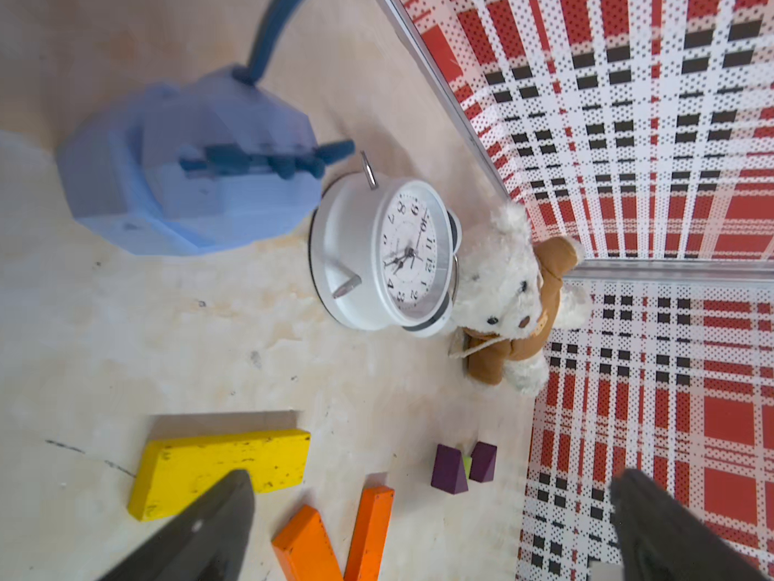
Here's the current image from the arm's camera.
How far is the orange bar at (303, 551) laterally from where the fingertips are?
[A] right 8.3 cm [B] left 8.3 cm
B
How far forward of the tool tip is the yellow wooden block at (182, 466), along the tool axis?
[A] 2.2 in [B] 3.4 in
A
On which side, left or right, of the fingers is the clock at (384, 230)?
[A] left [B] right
A
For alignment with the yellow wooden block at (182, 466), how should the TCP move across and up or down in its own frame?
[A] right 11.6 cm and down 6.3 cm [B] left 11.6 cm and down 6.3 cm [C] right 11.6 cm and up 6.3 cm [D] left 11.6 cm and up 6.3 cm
B
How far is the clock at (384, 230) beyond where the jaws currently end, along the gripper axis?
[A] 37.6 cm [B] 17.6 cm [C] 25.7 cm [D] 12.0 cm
B
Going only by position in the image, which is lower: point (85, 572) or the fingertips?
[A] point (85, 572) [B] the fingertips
A
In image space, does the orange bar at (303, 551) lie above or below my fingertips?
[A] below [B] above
A
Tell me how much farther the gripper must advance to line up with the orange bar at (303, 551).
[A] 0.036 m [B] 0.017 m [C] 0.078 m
C
